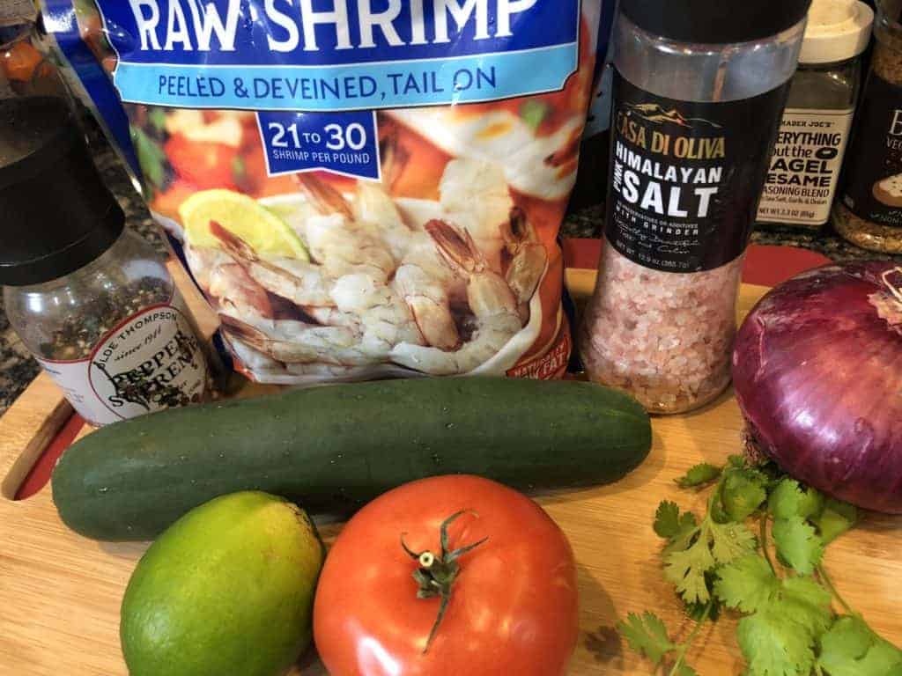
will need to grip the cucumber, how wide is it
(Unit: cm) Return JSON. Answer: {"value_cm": 4.2}
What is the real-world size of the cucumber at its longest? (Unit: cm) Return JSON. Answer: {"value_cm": 20.5}
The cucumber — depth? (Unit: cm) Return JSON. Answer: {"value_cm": 42.8}
